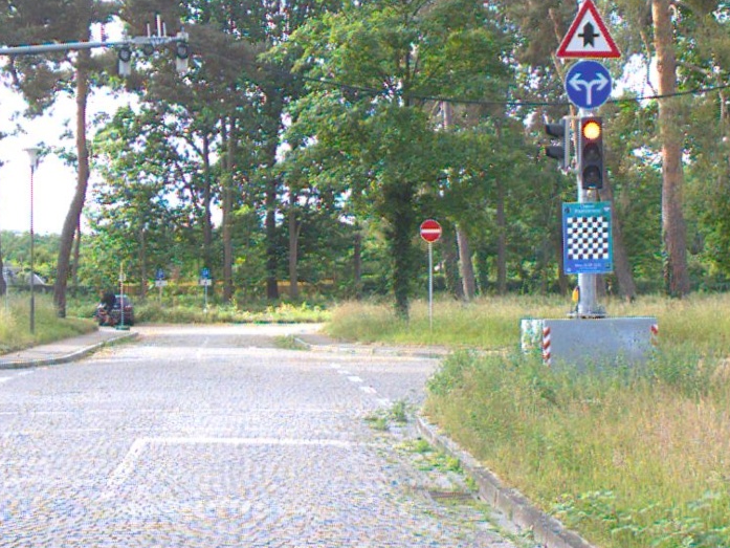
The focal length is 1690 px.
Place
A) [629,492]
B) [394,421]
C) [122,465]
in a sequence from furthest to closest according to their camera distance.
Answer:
1. [394,421]
2. [122,465]
3. [629,492]

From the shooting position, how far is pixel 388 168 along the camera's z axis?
160 feet

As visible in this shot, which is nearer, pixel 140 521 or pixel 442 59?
pixel 140 521

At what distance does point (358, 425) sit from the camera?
19.9 meters

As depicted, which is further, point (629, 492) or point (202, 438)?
point (202, 438)

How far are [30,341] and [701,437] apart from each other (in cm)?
3782

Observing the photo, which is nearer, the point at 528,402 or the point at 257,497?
the point at 257,497

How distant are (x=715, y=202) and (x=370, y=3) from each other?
39.1 feet

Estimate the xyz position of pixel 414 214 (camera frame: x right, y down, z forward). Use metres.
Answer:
(1.47, -1.72, 51.49)

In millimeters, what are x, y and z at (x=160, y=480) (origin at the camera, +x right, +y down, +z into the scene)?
(-1638, 1583, 13514)

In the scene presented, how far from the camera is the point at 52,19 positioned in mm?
42742

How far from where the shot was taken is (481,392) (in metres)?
18.1

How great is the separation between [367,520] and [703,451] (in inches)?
102

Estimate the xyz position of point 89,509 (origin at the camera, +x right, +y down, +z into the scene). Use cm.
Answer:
(-193, 158, 1178)

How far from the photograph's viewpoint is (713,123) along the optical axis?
49.4 m

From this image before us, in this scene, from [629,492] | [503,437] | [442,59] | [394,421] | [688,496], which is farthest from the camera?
[442,59]

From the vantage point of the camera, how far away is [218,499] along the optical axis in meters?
12.5

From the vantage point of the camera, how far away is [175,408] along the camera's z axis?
22113mm

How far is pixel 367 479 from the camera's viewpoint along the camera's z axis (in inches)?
558

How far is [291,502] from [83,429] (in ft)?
23.6

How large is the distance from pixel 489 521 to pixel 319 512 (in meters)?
1.37

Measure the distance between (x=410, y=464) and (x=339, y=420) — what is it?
16.3 feet

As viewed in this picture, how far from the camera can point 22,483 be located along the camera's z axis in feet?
44.2
